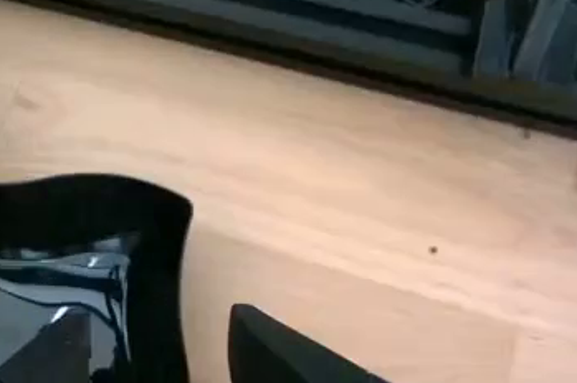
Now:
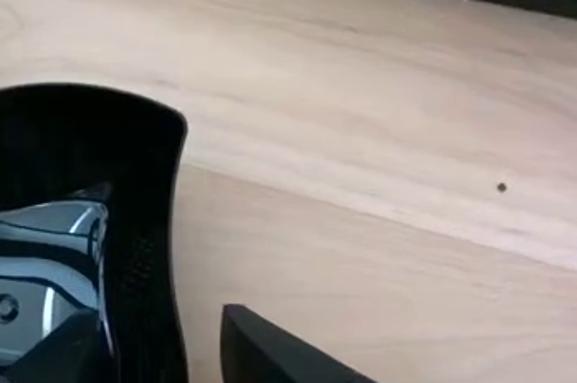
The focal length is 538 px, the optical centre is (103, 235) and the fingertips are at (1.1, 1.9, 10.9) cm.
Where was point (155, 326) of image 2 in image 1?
[169, 356]
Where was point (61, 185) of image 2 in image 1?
[96, 241]
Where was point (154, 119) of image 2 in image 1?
[170, 203]
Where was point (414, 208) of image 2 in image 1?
[366, 265]
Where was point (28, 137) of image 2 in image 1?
[73, 208]
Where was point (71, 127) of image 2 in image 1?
[108, 204]
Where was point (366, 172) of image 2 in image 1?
[330, 236]
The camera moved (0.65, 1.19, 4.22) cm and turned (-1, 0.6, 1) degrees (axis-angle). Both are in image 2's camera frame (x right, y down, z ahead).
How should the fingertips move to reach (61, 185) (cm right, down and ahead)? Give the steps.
Same point in image 1: (96, 241)
Lens distortion: small
Without the rotation = (96, 241) rotated by (1, -0.6, -1) degrees = (90, 232)
Disparity in y = 232 - 185 = 47 px
Pixels from centre = 232 - 235 = -3 px
Depth = (focal length · move down - pixels from centre · move ahead) / disparity = (538 · 1.19 - (-3) · 4.22) / 47 = (640.22 - (-12.66)) / 47 = 652.88 / 47 = 13.9 cm
Right of the camera = (x - centre x) · depth / focal length = (61 - 103) · 13.9 / 538 = -1.1 cm
Down from the camera = (y - centre y) · depth / focal length = (185 - 235) · 13.9 / 538 = -1.3 cm
From the fingertips = (right, down, depth) - fingertips = (-1.1, -1.3, 13.9) - (1.1, 1.9, 10.9) = (-2.2, -3.2, 3.0) cm
Between the fingers? no
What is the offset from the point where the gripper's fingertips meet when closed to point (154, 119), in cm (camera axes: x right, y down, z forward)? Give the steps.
Same point in image 1: (170, 203)
Lens distortion: small
Without the rotation = (170, 203) rotated by (1, -0.6, -1) degrees = (164, 192)
Disparity in y = 192 - 119 = 73 px
Pixels from centre = 192 - 235 = -43 px
Depth = (focal length · move down - pixels from centre · move ahead) / disparity = (538 · 1.19 - (-43) · 4.22) / 73 = (640.22 - (-181.46)) / 73 = 821.68 / 73 = 11.3 cm
Right of the camera = (x - centre x) · depth / focal length = (154 - 103) · 11.3 / 538 = 1.1 cm
Down from the camera = (y - centre y) · depth / focal length = (119 - 235) · 11.3 / 538 = -2.4 cm
From the fingertips = (right, down, depth) - fingertips = (1.1, -2.4, 11.3) - (1.1, 1.9, 10.9) = (0.0, -4.3, 0.4) cm
Between the fingers? no
